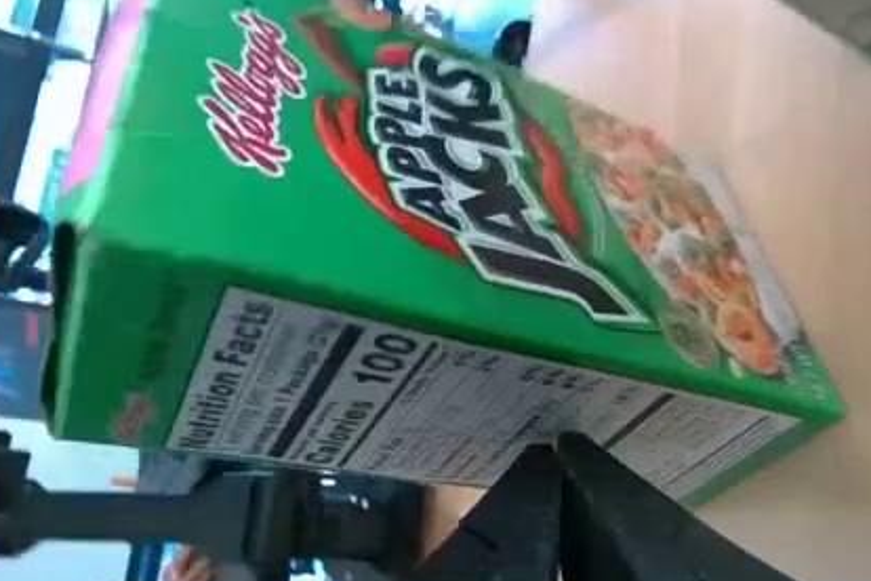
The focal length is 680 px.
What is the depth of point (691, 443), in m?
0.121
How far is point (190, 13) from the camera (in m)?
0.096
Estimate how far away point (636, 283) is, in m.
0.114
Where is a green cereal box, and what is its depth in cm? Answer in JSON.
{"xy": [407, 270], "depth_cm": 8.7}
